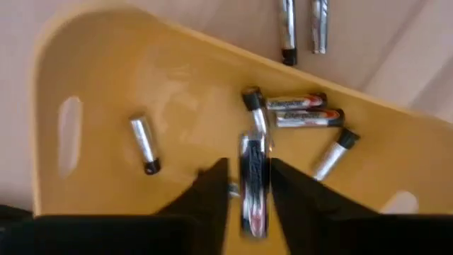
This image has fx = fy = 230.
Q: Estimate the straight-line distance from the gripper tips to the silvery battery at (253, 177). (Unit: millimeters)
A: 9 mm
